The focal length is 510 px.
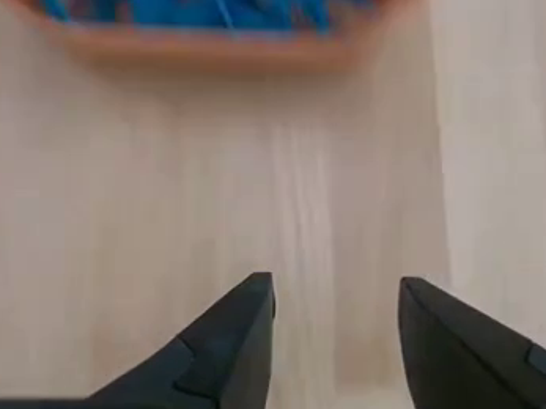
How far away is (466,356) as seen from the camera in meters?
0.075

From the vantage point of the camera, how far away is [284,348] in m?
0.196

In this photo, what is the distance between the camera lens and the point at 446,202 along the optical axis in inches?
8.21

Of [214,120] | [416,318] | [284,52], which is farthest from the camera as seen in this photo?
[214,120]

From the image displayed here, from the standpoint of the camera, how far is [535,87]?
0.719 ft

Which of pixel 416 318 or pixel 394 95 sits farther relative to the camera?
pixel 394 95

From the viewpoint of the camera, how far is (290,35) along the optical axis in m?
0.194

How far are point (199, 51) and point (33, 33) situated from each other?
0.080 m

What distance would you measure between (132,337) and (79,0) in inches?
5.20

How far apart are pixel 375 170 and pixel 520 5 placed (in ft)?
0.342

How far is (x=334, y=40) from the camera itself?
0.637ft

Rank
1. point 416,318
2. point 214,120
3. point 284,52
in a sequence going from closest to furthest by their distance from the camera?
1. point 416,318
2. point 284,52
3. point 214,120

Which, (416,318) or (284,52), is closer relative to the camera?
(416,318)

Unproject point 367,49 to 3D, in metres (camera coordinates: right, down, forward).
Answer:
(0.041, -0.067, 0.219)

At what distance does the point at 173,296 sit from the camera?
198mm

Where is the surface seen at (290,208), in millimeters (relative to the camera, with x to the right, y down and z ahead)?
(7, 2, 206)

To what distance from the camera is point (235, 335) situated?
0.243 ft

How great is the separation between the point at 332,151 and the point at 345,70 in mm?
37

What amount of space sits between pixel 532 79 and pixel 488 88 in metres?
0.021

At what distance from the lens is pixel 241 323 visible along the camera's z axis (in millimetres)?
78

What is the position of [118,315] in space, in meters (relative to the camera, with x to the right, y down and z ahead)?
(-0.058, 0.042, 0.196)

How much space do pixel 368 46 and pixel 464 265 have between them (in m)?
0.101

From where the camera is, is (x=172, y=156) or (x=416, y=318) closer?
(x=416, y=318)
